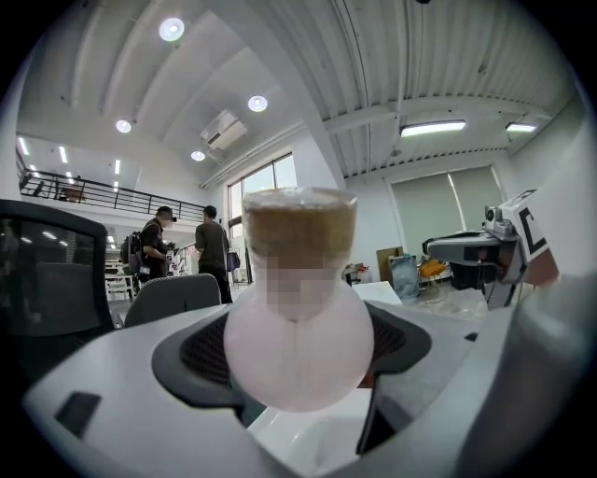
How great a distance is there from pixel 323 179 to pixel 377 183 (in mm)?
1439

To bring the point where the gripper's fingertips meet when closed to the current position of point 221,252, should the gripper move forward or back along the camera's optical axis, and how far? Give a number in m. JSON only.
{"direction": "forward", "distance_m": 1.427}

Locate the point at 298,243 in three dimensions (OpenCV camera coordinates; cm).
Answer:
(0.0, 0.3, 6.0)

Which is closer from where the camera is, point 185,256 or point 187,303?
point 187,303

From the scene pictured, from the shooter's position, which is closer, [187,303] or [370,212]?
[187,303]

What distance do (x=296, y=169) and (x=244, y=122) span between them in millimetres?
2522

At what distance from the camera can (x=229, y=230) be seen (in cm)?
560.8

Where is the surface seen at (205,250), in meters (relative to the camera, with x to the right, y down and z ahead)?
(-1.040, 0.165, 1.418)

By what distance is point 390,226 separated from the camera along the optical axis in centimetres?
297.6

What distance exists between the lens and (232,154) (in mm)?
4981

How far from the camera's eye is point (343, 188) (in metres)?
3.396

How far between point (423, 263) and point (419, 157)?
8.419 ft

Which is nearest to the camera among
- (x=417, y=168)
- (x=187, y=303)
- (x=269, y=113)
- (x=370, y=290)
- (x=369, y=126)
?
(x=187, y=303)

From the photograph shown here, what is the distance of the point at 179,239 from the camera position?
16.271 feet

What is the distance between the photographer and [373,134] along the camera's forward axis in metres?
1.888

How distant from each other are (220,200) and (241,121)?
3295 millimetres

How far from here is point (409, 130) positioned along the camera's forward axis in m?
1.354

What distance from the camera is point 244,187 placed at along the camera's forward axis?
553.7cm

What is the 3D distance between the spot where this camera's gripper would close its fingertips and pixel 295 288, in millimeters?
57

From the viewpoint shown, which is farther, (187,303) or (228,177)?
(228,177)

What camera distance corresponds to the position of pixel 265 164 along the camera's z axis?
198.66 inches

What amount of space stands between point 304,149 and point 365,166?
2.087m

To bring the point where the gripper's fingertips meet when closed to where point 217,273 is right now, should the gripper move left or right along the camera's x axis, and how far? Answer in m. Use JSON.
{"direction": "left", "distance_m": 0.930}

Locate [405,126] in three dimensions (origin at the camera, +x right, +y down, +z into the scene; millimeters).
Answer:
(1479, -1509, 1345)

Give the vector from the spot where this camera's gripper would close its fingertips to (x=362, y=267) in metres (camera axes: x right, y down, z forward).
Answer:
(1.395, 0.628, 2.737)

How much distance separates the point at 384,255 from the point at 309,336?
350.5 centimetres

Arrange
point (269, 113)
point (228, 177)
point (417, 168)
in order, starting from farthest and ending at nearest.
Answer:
point (228, 177) → point (269, 113) → point (417, 168)
